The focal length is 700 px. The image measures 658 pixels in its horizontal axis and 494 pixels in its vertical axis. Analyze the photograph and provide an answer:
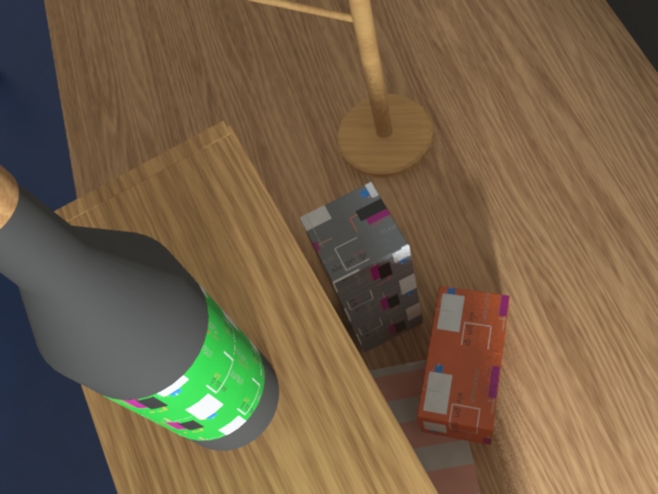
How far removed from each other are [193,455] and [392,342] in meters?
0.315

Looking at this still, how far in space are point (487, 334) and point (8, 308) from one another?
1433mm

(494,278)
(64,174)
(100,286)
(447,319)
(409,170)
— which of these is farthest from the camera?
(64,174)

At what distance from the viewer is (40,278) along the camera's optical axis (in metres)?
0.272

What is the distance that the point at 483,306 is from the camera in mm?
676

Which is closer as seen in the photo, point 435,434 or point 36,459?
point 435,434

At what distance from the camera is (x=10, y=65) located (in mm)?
2108

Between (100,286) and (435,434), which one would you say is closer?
(100,286)

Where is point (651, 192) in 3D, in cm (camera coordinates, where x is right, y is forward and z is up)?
(35.4, 77.2, 6.0)

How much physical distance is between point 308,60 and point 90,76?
318mm

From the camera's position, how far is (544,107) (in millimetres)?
843

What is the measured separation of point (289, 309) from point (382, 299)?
0.155 meters

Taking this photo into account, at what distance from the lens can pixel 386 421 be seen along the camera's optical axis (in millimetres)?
472

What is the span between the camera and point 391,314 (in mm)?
694

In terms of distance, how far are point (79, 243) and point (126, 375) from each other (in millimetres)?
70

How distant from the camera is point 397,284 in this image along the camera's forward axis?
0.639m

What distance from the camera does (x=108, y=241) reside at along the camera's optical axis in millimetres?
303

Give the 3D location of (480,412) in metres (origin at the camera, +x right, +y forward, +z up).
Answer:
(0.137, 0.634, -0.149)

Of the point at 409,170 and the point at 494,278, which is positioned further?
the point at 409,170

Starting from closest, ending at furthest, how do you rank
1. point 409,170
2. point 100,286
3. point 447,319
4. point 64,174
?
1. point 100,286
2. point 447,319
3. point 409,170
4. point 64,174

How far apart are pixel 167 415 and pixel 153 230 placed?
22.3 cm

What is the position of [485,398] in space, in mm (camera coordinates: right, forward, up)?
(142, 639, -137)

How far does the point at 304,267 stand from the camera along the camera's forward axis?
1.745ft
